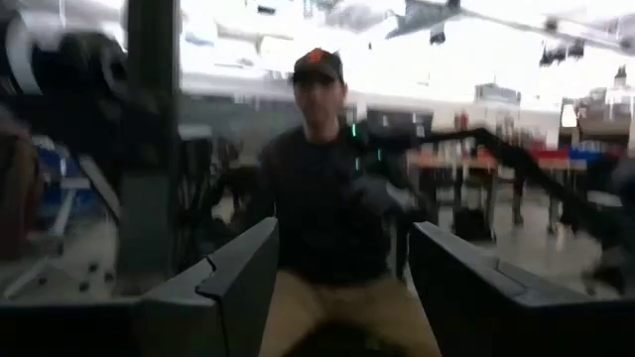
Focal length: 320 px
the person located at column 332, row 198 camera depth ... 91 cm
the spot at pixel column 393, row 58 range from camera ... 455 cm
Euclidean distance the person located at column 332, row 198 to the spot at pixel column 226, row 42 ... 400 cm
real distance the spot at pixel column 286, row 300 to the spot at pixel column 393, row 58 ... 434 cm
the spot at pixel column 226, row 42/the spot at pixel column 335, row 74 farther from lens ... The spot at pixel column 226, row 42
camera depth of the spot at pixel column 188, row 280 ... 6 cm
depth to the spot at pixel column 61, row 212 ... 260 cm
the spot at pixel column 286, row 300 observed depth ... 90 cm
